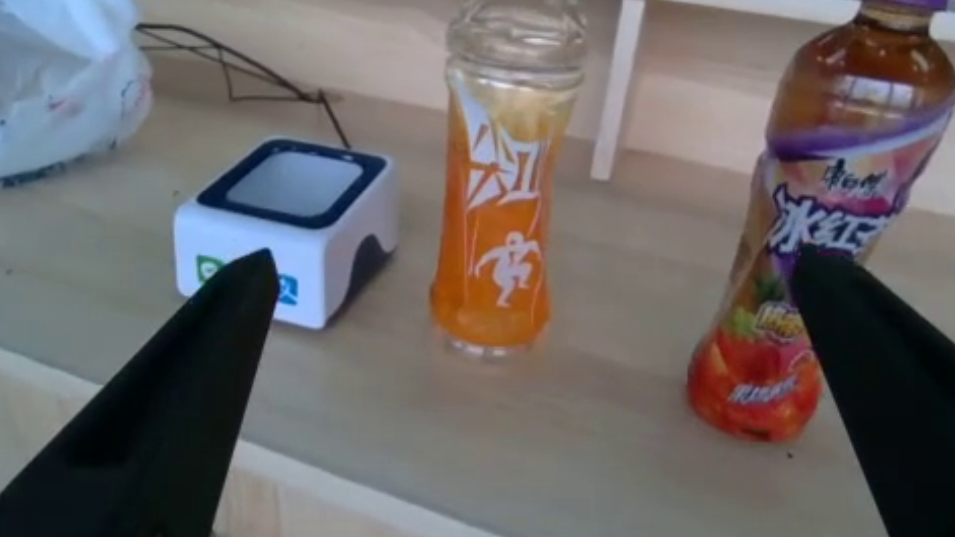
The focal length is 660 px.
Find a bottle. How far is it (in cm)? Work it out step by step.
Pixel: (868, 84)
Edge pixels: (758, 158), (888, 219)
Size in the image = √((888 − 758)² + (219 − 158)²) = 144 px
Actual size ≈ 5.1 cm
Distance = focal length × actual size / size in the image = 660 × 5.1 / 144 = 23.4 cm
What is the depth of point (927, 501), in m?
0.083
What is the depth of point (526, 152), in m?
0.276
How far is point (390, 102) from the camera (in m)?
0.721
